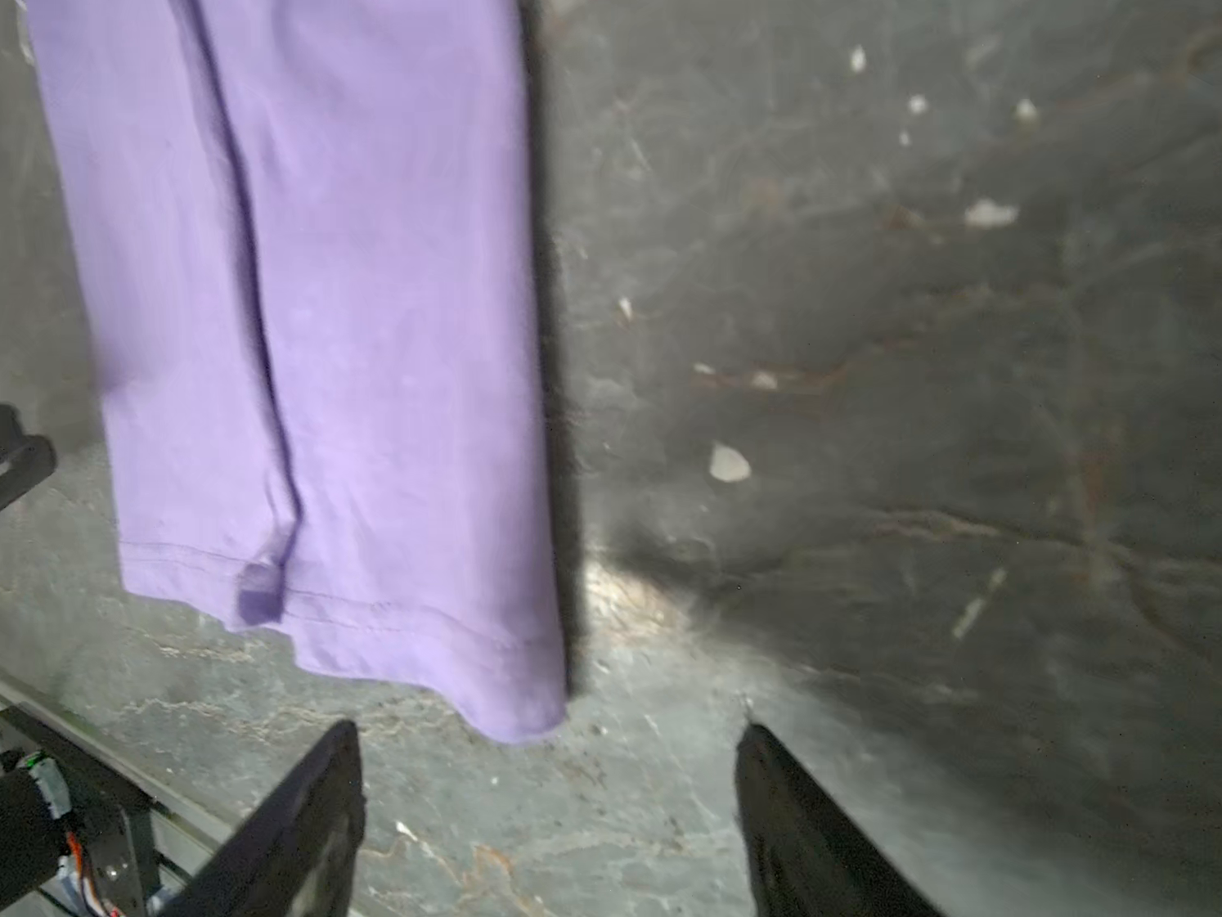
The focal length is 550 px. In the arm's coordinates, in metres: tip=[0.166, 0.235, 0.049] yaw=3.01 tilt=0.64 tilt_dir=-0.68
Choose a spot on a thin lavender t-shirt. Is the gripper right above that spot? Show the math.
Thin lavender t-shirt: pixel (282, 93)
Going straight down, the gripper lands at: (635, 645)
Gap right in the picture ≈ -0.104 m
Gap up in the picture ≈ 0.128 m
Picture right, in the arm's axes = (cos(yaw), sin(yaw)) = (cos(3.01), sin(3.01)) = (-0.991, 0.131)
Picture up, in the arm's axes = (-sin(yaw), cos(yaw)) = (-0.131, -0.991)
Move = gap right × picture right + gap up × picture up = -0.104 × (-0.991, 0.131) + 0.128 × (-0.131, -0.991) = (0.086, -0.140) m
Goal = tip + move = (0.166, 0.235) + (0.086, -0.140) = (0.252, 0.095) m
Distance to move = √(0.086² + (-0.140)²) = 0.164 m
Lined up (within 0.02 m)? 0.164 ≥ 0.02, so no
